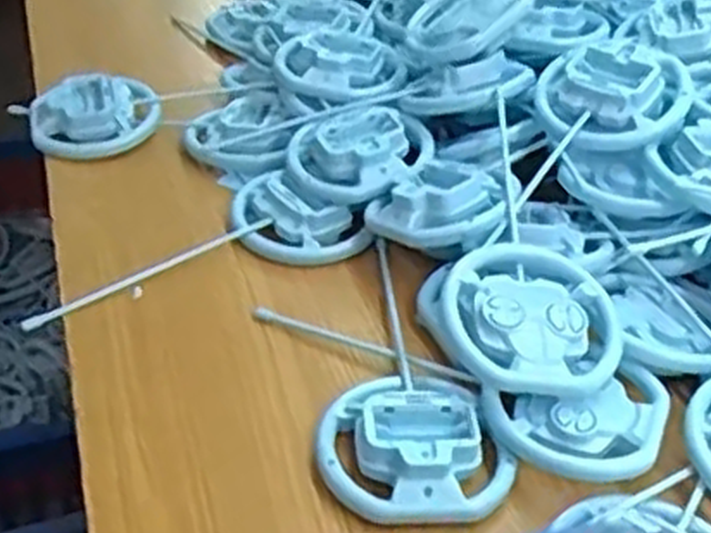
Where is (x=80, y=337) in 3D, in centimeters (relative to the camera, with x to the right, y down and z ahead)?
(-16.6, 4.2, 59.3)

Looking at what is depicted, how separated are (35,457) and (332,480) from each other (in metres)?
0.62

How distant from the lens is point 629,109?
65.2 centimetres

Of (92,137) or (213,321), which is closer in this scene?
(213,321)

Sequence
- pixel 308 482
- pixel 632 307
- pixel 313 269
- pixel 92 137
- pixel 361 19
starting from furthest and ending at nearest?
pixel 361 19 → pixel 92 137 → pixel 313 269 → pixel 632 307 → pixel 308 482

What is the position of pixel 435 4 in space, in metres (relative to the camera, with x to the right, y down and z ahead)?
(0.068, -0.223, 0.810)

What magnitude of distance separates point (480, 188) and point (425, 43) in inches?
6.67

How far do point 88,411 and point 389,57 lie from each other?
40.1 centimetres

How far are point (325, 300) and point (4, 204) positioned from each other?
1.02 m

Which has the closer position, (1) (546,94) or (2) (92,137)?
(1) (546,94)

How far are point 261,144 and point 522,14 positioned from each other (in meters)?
0.23

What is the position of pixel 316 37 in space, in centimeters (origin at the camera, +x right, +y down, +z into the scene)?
(-3.2, -19.0, 79.4)

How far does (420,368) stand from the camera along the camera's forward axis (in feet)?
1.88

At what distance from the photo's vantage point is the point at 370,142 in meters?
0.69

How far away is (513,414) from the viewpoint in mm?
537

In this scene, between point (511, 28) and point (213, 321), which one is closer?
point (213, 321)

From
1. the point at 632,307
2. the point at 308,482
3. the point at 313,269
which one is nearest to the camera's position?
the point at 308,482

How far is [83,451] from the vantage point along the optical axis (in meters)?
0.52

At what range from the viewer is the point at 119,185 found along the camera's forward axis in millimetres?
809

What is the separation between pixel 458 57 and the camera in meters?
0.74

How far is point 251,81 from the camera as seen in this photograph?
2.772ft

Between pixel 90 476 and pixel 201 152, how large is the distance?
32.3 cm

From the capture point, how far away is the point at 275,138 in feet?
2.51
